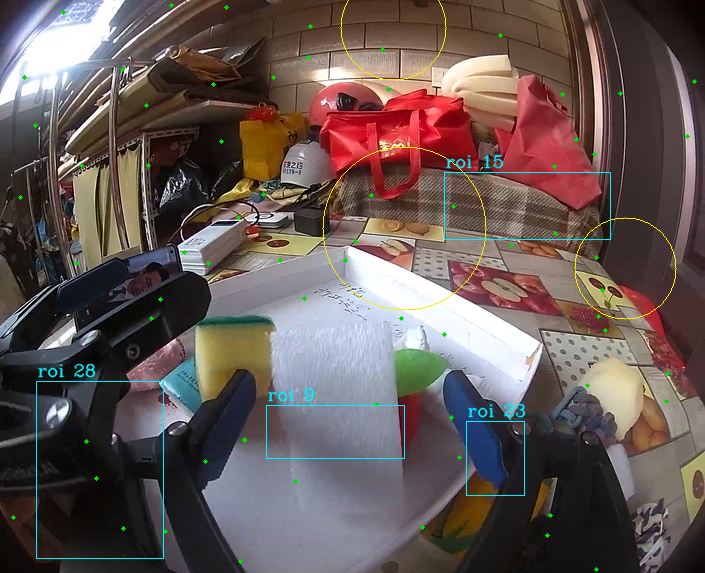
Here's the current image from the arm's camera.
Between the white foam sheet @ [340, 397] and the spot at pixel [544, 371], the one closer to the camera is the white foam sheet @ [340, 397].
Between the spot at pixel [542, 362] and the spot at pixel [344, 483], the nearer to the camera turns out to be the spot at pixel [344, 483].
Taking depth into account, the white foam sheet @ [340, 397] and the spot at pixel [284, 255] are 33.9 cm apart.
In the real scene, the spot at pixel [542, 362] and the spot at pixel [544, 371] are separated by 1.3 cm, point to point.
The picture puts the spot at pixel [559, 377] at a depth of 19.5 cm.
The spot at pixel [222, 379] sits 11.3 cm from the camera.
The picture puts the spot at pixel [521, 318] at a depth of 27.4 cm.
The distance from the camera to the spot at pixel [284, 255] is 41.4 cm.
